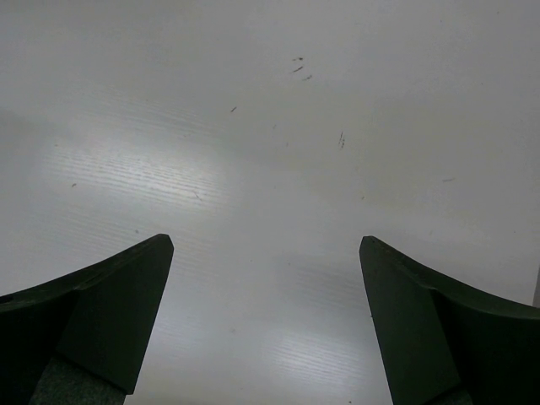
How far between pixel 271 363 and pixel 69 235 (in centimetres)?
24.3

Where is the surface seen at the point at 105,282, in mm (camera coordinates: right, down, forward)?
(-49, 23, 94)

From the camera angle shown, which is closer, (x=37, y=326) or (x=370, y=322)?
(x=37, y=326)

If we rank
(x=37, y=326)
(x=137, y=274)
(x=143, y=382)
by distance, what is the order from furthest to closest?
(x=143, y=382) > (x=137, y=274) > (x=37, y=326)

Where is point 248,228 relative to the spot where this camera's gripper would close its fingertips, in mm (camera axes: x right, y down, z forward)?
(-24, 9, 189)

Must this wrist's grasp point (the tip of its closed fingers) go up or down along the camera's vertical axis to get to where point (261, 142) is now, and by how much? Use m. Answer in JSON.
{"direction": "up", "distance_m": 0.079}

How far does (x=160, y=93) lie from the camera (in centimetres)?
34.2

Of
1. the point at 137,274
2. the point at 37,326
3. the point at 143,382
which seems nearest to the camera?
the point at 37,326

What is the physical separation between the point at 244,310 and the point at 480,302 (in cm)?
28.7

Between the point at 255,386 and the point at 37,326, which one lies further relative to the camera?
the point at 255,386

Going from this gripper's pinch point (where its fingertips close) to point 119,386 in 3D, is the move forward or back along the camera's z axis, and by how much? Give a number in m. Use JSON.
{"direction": "back", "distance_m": 0.047}

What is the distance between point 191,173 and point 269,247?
0.110m

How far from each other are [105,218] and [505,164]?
0.419 m

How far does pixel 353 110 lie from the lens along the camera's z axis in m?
0.344

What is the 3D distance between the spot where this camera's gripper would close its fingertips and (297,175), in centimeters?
19.8

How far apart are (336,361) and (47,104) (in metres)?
0.398

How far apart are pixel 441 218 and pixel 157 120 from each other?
1.021 ft

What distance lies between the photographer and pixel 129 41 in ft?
1.129

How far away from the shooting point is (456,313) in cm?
6.9

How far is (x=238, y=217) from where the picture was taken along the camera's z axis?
338mm

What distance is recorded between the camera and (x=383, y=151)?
343 mm

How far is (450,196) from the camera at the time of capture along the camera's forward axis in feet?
1.122

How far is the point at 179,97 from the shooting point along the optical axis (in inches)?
13.48

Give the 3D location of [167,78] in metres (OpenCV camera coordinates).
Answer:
(-0.115, -0.127, 0.343)

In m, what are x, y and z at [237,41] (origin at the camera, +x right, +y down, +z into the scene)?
(-0.042, -0.166, 0.346)

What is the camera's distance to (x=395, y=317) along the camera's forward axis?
104mm

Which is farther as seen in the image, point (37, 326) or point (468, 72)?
point (468, 72)
